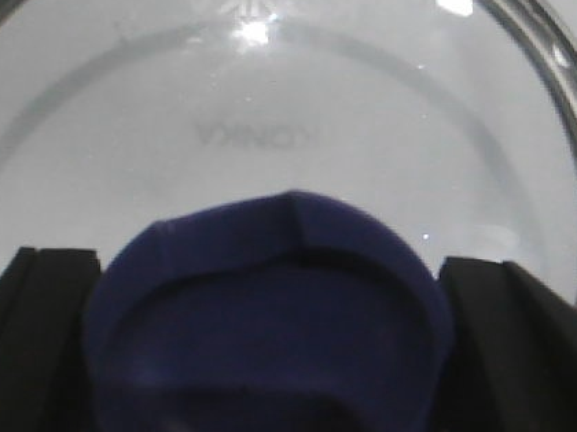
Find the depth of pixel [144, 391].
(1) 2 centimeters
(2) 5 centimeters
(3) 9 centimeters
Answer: (3)
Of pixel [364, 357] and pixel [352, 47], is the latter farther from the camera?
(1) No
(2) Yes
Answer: (2)
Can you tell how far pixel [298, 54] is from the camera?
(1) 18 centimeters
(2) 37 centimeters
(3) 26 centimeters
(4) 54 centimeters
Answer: (1)
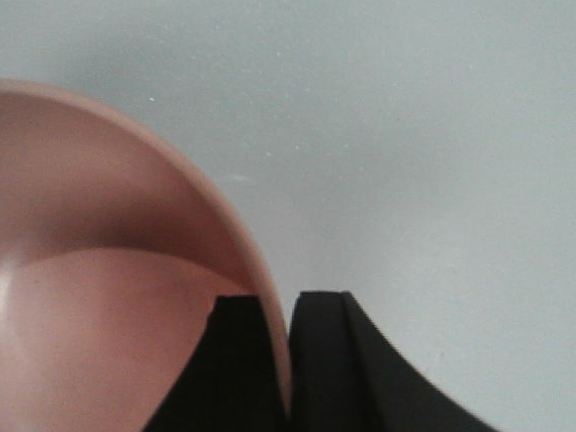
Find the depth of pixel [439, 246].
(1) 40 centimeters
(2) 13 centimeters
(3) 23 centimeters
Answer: (3)
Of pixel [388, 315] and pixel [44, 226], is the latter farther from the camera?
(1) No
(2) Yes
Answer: (1)
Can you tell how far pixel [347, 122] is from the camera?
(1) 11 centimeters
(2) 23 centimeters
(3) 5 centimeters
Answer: (2)
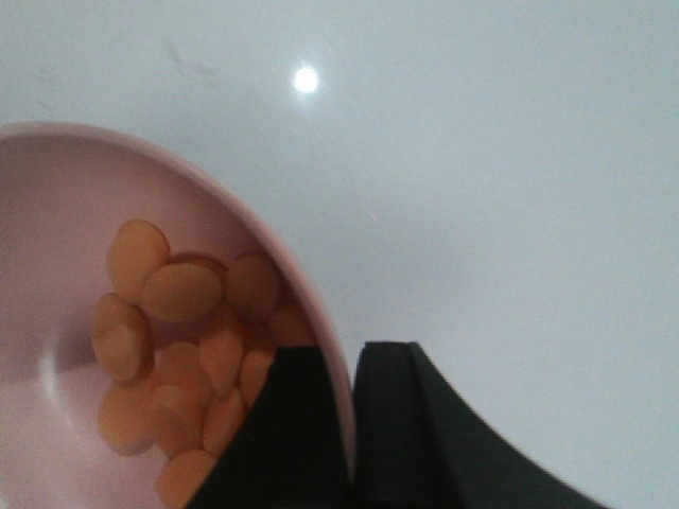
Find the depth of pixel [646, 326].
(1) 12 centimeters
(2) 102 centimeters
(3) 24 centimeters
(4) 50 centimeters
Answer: (3)
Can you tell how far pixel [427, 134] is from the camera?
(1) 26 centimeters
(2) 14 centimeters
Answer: (1)
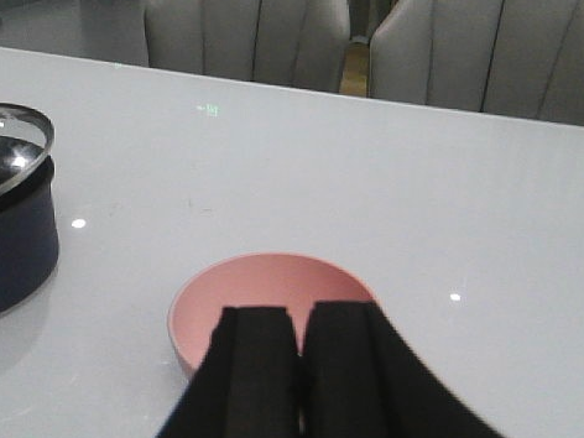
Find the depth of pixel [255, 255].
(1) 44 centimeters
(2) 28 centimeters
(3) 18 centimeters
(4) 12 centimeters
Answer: (1)
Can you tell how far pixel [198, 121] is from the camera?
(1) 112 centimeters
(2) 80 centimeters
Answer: (2)
